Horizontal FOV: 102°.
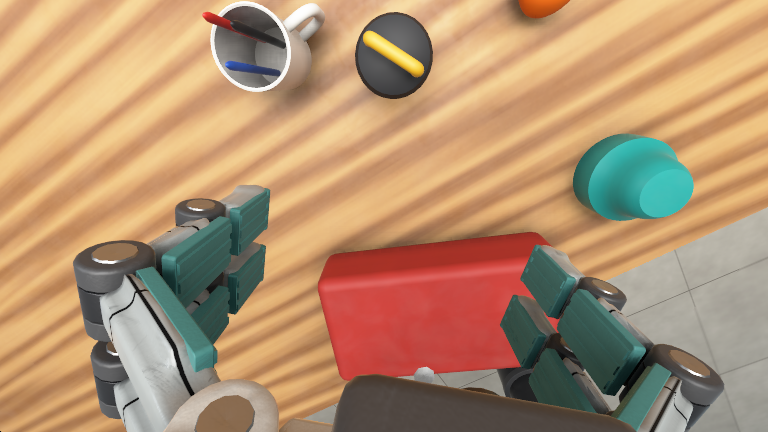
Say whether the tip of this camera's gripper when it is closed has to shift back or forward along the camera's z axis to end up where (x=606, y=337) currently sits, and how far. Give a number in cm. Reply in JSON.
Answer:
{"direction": "back", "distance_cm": 5.4}

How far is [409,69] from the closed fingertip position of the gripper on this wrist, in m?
0.198

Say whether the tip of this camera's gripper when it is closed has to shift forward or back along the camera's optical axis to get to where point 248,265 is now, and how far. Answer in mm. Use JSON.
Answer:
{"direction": "back", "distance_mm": 18}

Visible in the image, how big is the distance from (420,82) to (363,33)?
6.9 cm

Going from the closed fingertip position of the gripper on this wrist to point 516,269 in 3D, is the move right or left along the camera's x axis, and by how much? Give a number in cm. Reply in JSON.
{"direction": "right", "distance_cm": 15.8}

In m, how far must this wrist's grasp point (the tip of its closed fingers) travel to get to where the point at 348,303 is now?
0.281

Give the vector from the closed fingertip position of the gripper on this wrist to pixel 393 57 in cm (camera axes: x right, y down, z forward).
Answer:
(0.3, -15.9, 12.3)

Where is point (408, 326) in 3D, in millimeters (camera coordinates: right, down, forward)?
(33, 149, 420)

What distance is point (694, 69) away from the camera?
377 millimetres

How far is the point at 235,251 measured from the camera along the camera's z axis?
11.6cm

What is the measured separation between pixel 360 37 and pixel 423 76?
69 millimetres

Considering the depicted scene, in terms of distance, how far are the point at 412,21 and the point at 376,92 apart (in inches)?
2.71

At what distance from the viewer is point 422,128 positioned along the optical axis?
41.1 cm

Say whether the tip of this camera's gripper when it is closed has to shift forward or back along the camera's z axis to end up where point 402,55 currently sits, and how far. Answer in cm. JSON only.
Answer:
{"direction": "forward", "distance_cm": 12.2}

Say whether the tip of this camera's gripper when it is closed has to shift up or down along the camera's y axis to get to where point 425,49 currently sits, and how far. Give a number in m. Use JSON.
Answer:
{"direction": "up", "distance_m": 0.177}

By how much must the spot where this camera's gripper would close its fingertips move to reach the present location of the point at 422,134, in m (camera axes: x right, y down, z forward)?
(0.046, -0.130, 0.266)

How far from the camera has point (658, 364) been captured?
0.264 ft

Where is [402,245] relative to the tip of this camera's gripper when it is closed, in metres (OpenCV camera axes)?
(0.023, 0.023, 0.327)

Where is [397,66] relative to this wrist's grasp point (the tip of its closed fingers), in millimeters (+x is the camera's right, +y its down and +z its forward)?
(8, -162, 144)

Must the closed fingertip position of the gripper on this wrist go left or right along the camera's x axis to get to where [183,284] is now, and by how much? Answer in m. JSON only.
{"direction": "left", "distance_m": 0.059}
